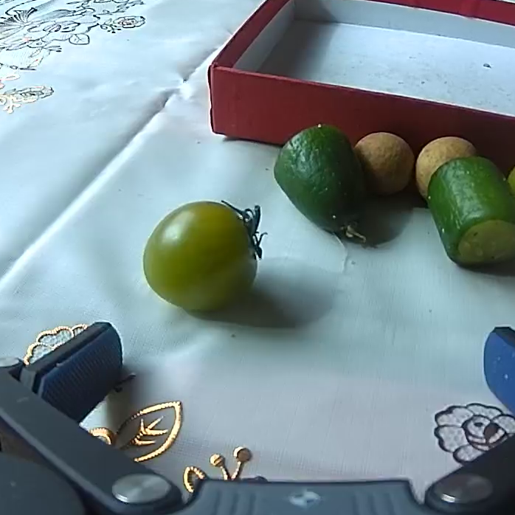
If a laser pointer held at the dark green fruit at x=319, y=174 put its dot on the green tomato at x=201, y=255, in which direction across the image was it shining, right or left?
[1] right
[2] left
2
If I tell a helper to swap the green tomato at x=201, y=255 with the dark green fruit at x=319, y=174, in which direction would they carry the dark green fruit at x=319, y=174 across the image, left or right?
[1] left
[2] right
1
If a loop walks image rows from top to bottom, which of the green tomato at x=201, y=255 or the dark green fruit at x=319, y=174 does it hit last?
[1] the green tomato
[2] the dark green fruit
1
